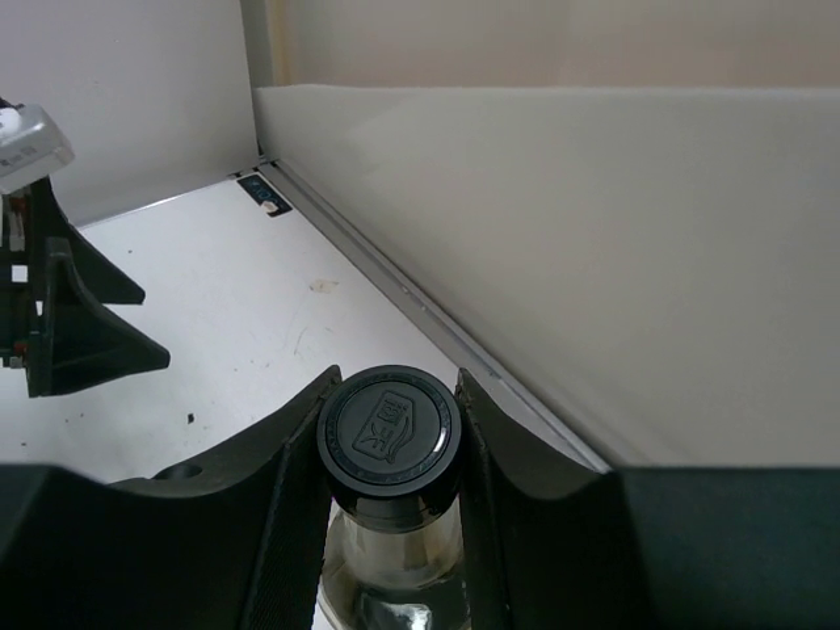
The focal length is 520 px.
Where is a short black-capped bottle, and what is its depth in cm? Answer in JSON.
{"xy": [389, 425], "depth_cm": 10.7}
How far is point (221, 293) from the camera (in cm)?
59.9
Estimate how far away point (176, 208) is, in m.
0.70
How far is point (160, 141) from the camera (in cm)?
72.6
